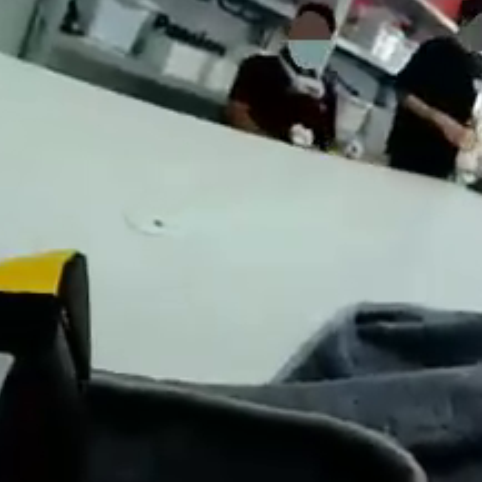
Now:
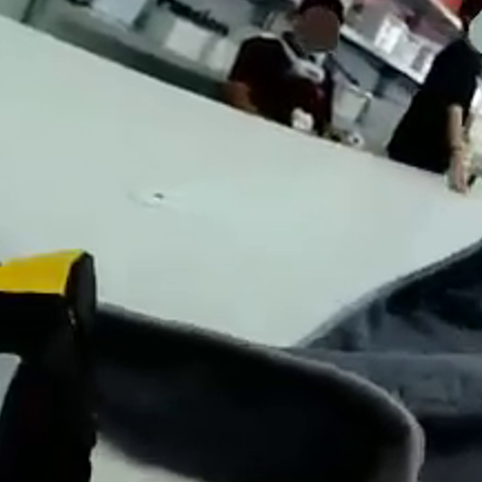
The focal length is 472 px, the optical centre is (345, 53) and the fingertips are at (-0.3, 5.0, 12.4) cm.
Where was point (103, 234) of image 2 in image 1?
[98, 264]
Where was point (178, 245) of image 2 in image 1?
[174, 271]
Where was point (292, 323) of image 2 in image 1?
[277, 344]
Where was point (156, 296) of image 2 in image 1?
[150, 325]
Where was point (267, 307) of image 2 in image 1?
[258, 322]
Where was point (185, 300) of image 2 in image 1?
[180, 326]
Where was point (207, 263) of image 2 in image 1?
[203, 287]
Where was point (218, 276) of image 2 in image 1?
[214, 299]
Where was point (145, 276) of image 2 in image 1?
[140, 305]
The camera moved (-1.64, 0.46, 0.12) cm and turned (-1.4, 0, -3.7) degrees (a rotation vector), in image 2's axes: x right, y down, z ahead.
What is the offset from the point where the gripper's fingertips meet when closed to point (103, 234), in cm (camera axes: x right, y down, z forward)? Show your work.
In image 1: (98, 264)
Lens distortion: too large to triangulate
Depth by eye ≈ 28.0 cm
Right of the camera ≈ -16.9 cm
Down from the camera ≈ 12.6 cm
Offset = (right, down, depth) − fingertips = (-16.9, 12.6, 28.0) − (-0.3, 5.0, 12.4) = (-16.6, 7.6, 15.6) cm
Is that point where the fingertips would close? no
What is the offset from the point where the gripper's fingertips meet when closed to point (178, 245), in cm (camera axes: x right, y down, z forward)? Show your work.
In image 1: (174, 271)
Lens distortion: too large to triangulate
Depth by eye ≈ 32.7 cm
Right of the camera ≈ -12.9 cm
Down from the camera ≈ 14.8 cm
Offset = (right, down, depth) − fingertips = (-12.9, 14.8, 32.7) − (-0.3, 5.0, 12.4) = (-12.6, 9.8, 20.3) cm
Is that point where the fingertips would close? no
